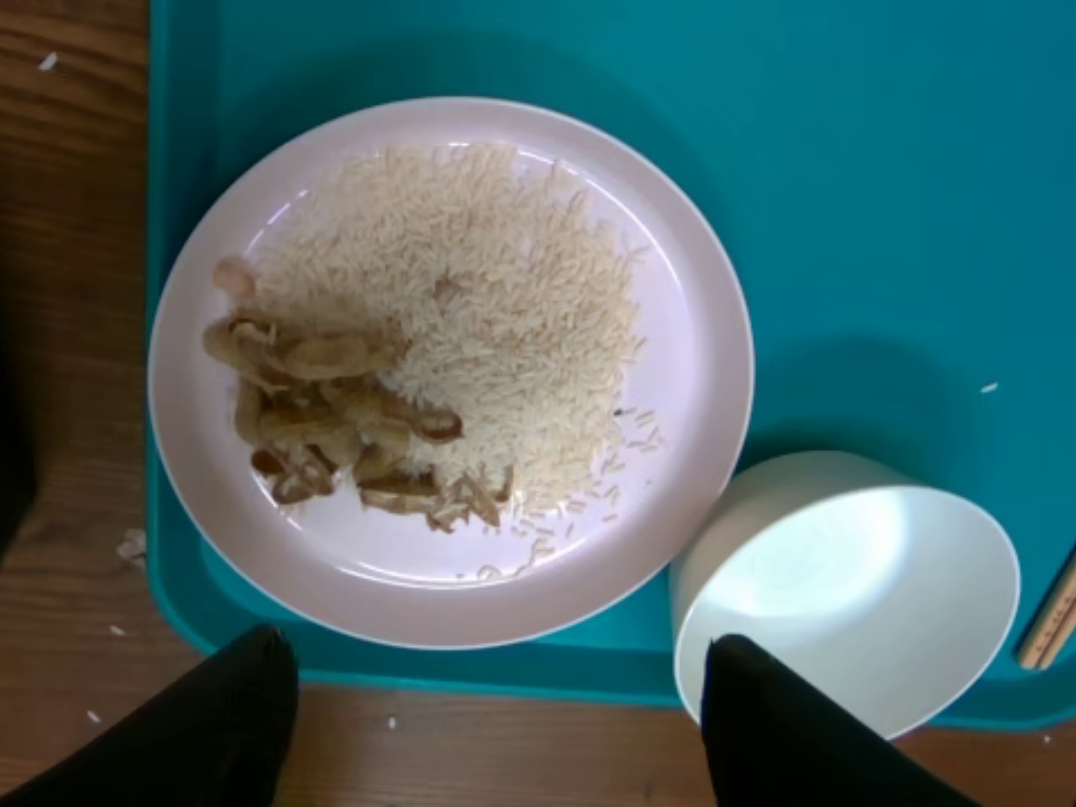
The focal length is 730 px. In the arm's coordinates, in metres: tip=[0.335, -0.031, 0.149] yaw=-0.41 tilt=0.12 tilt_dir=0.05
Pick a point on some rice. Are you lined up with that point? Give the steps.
Rice: pixel (442, 249)
Where the gripper would land: (453, 342)
Offset right in the picture ≈ -0.003 m
Offset up in the picture ≈ 0.027 m
Picture right, in the arm's axes = (cos(yaw), sin(yaw)) = (cos(-0.41), sin(-0.41)) = (0.917, -0.399)
Picture up, in the arm's axes = (-sin(yaw), cos(yaw)) = (0.399, 0.917)
Move = offset right × picture right + offset up × picture up = -0.003 × (0.917, -0.399) + 0.027 × (0.399, 0.917) = (0.008, 0.026) m
New position = tip + move = (0.335, -0.031) + (0.008, 0.026) = (0.343, -0.005) m
Length of the move = √(0.008² + 0.026²) = 0.027 m
Lined up (within 0.02 m)? 0.027 ≥ 0.02, so no
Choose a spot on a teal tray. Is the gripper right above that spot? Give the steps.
Teal tray: pixel (940, 158)
Where the gripper would land: (453, 342)
Offset right in the picture ≈ 0.155 m
Offset up in the picture ≈ 0.053 m
Picture right, in the arm's axes = (cos(yaw), sin(yaw)) = (cos(-0.41), sin(-0.41)) = (0.917, -0.399)
Picture up, in the arm's axes = (-sin(yaw), cos(yaw)) = (0.399, 0.917)
Move = offset right × picture right + offset up × picture up = 0.155 × (0.917, -0.399) + 0.053 × (0.399, 0.917) = (0.163, -0.013) m
New position = tip + move = (0.335, -0.031) + (0.163, -0.013) = (0.498, -0.044) m
Length of the move = √(0.163² + (-0.013)²) = 0.164 m
Lined up (within 0.02 m)? 0.164 ≥ 0.02, so no
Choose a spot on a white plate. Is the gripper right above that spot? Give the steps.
White plate: pixel (413, 586)
Where the gripper would land: (453, 342)
Offset right in the picture ≈ -0.016 m
Offset up in the picture ≈ -0.097 m
Picture right, in the arm's axes = (cos(yaw), sin(yaw)) = (cos(-0.41), sin(-0.41)) = (0.917, -0.399)
Picture up, in the arm's axes = (-sin(yaw), cos(yaw)) = (0.399, 0.917)
Move = offset right × picture right + offset up × picture up = -0.016 × (0.917, -0.399) + (-0.097) × (0.399, 0.917) = (-0.053, -0.083) m
New position = tip + move = (0.335, -0.031) + (-0.053, -0.083) = (0.282, -0.114) m
Length of the move = √((-0.053)² + (-0.083)²) = 0.098 m
Lined up (within 0.02 m)? 0.098 ≥ 0.02, so no
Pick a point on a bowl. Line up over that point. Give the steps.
Bowl: pixel (850, 563)
Where the gripper would land: (453, 342)
Offset right in the picture ≈ 0.157 m
Offset up in the picture ≈ -0.100 m
Picture right, in the arm's axes = (cos(yaw), sin(yaw)) = (cos(-0.41), sin(-0.41)) = (0.917, -0.399)
Picture up, in the arm's axes = (-sin(yaw), cos(yaw)) = (0.399, 0.917)
Move = offset right × picture right + offset up × picture up = 0.157 × (0.917, -0.399) + (-0.100) × (0.399, 0.917) = (0.104, -0.154) m
New position = tip + move = (0.335, -0.031) + (0.104, -0.154) = (0.439, -0.185) m
Length of the move = √(0.104² + (-0.154)²) = 0.186 m
Lined up before moving (within 0.02 m)? 0.186 ≥ 0.02, so no
